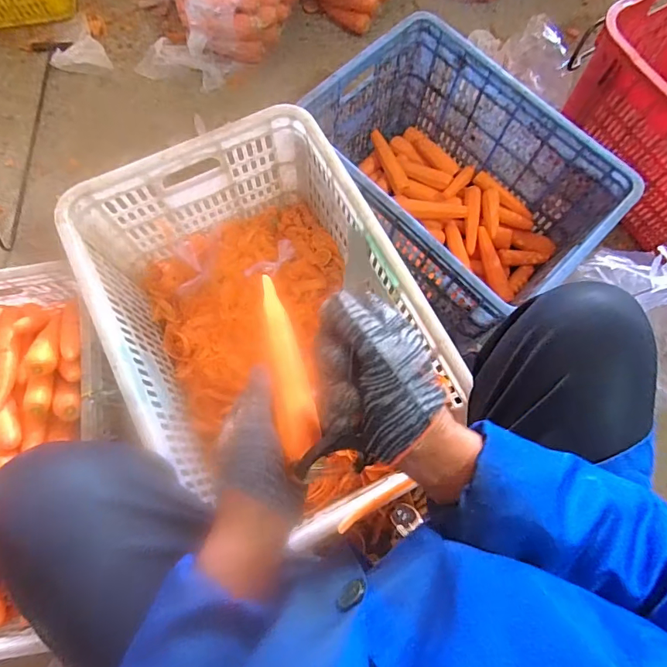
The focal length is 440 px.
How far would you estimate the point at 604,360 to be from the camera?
16.88 inches

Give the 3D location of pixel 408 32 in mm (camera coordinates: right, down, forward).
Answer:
(147, -588, 851)

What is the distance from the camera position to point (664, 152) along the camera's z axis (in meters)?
0.851

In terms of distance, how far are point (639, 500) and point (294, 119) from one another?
0.682 metres

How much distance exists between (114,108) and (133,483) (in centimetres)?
107.9

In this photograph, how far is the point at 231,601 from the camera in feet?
0.991

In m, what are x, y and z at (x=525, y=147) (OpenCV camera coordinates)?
(0.382, -0.371, 0.869)

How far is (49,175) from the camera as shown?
104.3cm

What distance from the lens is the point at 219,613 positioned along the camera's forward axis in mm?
298

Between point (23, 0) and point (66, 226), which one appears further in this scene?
point (23, 0)

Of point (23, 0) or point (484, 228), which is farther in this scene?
point (23, 0)

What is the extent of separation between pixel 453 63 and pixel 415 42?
0.299 feet

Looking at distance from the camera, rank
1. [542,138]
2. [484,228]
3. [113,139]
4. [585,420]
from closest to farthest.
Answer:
[585,420] → [542,138] → [484,228] → [113,139]

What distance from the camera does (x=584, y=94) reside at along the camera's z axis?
0.956 meters

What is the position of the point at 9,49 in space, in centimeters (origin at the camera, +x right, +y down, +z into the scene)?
(-86.8, -76.2, 116.9)

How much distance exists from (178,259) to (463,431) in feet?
2.395

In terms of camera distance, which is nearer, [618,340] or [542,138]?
[618,340]

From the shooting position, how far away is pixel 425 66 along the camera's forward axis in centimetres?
91.8

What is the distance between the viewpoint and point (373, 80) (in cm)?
87.9

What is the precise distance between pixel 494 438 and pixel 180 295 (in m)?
0.707

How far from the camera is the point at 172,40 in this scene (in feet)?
3.838

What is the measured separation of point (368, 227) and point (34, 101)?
3.417ft

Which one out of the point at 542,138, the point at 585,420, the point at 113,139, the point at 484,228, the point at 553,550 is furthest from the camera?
the point at 113,139
